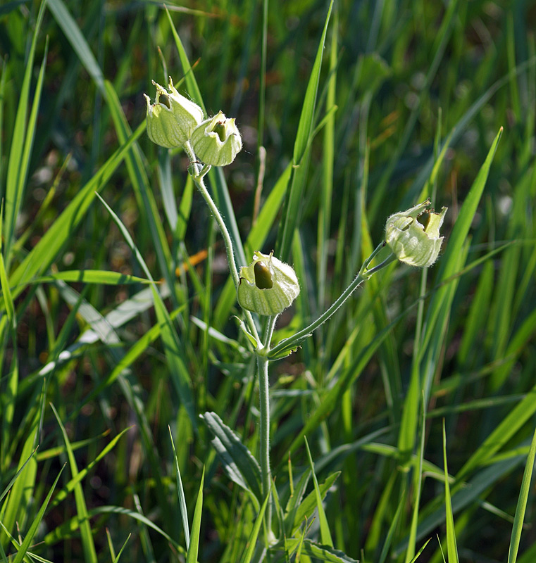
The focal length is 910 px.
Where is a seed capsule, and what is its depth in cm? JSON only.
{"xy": [415, 235], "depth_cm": 22.9}
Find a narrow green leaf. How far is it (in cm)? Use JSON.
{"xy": [458, 239], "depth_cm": 28.5}
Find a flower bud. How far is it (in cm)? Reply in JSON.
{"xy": [171, 117], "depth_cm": 23.5}
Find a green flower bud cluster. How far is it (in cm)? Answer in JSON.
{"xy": [191, 127], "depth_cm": 23.9}
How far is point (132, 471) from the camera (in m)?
0.35
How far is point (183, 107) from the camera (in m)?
0.24
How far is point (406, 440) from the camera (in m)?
0.30
